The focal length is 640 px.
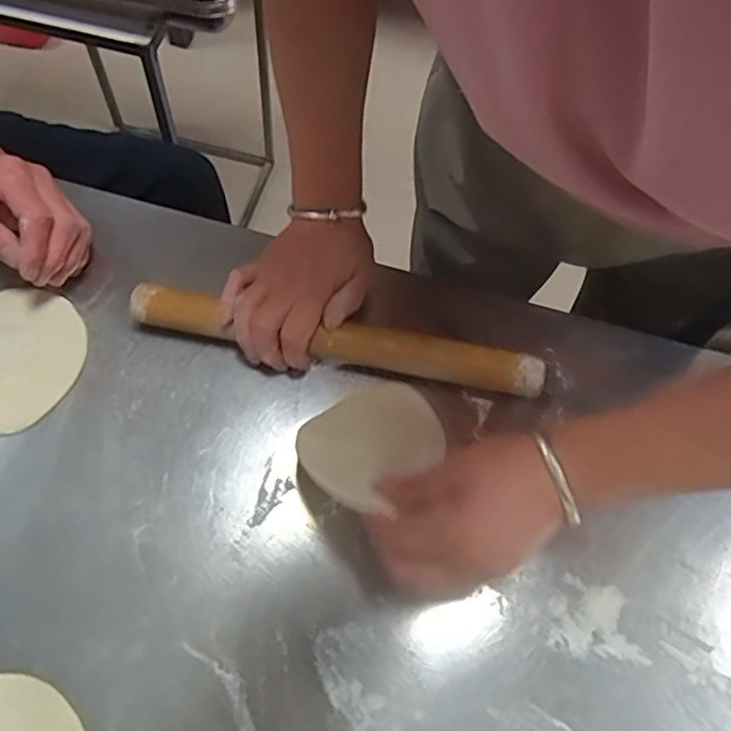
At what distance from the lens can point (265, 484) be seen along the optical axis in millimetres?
457

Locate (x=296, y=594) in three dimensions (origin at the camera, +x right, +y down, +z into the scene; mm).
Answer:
(-47, 153, 432)

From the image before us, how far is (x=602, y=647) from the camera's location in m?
0.431

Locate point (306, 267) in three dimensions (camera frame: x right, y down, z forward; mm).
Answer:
(-45, -74, 471)

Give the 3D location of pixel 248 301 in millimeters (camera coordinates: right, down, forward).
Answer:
(-88, -48, 467)

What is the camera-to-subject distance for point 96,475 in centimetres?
45.3

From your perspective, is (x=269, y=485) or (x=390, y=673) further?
(x=269, y=485)

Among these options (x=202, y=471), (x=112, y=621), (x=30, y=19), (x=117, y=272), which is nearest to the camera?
(x=112, y=621)

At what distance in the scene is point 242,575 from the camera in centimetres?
43.5

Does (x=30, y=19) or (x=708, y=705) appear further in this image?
(x=30, y=19)

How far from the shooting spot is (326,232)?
481 millimetres

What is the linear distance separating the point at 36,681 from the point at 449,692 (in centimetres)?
25.7

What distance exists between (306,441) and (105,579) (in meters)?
0.163

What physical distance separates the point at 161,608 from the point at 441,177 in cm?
42.7

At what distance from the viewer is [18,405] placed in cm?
46.3

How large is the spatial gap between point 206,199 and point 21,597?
0.566 m

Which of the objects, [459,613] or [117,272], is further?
[117,272]

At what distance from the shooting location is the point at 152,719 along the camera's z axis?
0.394 m

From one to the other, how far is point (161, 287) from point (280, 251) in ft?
0.316

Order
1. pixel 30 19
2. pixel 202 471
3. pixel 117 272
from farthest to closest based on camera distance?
pixel 30 19 → pixel 117 272 → pixel 202 471

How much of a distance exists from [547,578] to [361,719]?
0.151 m

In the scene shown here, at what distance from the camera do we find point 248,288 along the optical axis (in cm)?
47.0

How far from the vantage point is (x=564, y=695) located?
420 mm
